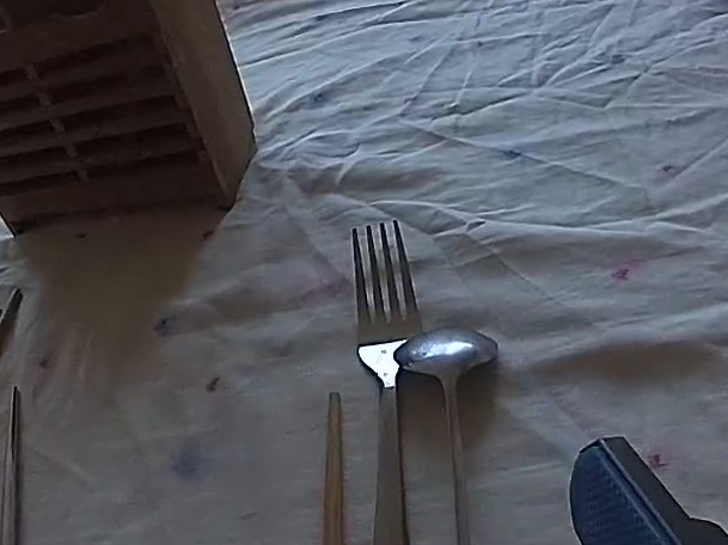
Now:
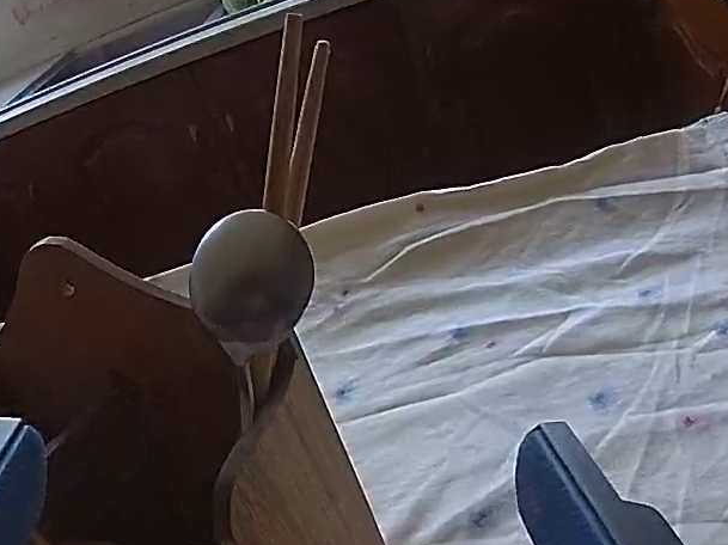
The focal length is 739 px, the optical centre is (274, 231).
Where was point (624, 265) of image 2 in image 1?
out of view
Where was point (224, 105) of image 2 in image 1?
out of view
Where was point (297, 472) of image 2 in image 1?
out of view
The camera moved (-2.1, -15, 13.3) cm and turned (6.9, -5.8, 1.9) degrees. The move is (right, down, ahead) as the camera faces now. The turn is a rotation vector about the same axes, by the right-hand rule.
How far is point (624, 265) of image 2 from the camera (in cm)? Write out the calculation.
In image 1: out of view, so can't triangulate
Depth by eye ~ 38.4 cm
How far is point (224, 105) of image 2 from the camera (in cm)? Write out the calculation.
In image 1: out of view, so can't triangulate
Depth by eye ~ 123.3 cm
